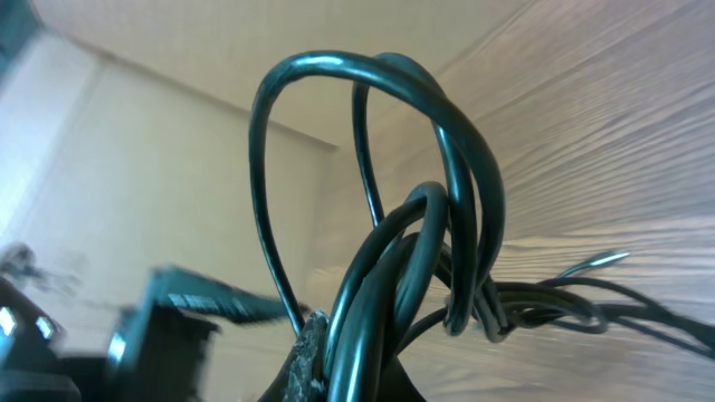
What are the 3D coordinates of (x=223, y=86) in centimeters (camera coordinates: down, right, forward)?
(-28.9, -33.5, 92.7)

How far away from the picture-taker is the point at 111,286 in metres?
0.841

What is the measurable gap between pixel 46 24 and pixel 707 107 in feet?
3.926

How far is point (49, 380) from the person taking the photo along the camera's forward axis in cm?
14.7

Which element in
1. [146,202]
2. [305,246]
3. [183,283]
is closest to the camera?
[183,283]

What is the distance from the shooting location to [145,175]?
923 mm

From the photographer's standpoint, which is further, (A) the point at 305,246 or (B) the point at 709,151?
(A) the point at 305,246

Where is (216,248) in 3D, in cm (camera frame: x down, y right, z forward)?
(13.2, -36.7, 96.2)

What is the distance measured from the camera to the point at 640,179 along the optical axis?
1.148 ft

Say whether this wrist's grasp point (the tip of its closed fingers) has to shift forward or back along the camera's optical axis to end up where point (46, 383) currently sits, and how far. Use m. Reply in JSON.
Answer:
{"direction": "forward", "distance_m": 0.050}

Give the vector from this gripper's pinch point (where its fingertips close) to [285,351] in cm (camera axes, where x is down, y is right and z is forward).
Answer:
(37.1, -18.3, 86.8)

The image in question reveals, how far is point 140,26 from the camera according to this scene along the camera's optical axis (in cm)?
77.7

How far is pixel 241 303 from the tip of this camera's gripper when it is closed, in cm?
10.6

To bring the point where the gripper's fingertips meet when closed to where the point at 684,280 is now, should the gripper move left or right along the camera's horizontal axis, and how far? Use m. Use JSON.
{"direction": "right", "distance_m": 0.276}

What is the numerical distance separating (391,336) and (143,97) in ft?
3.597

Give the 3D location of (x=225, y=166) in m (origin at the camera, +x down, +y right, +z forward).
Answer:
(-0.090, -0.364, 1.021)

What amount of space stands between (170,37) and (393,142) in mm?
546

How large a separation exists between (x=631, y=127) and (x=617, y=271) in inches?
5.89

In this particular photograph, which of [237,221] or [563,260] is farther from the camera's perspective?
[237,221]

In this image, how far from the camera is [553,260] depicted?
0.406 meters

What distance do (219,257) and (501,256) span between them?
2.426 ft

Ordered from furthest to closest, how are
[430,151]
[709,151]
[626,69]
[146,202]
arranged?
[146,202] > [430,151] > [626,69] > [709,151]

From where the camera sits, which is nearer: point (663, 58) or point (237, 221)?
point (663, 58)

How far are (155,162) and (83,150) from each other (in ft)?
0.520

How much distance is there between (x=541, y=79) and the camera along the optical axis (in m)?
0.493

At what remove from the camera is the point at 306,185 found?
3.707 feet

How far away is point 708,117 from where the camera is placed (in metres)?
0.317
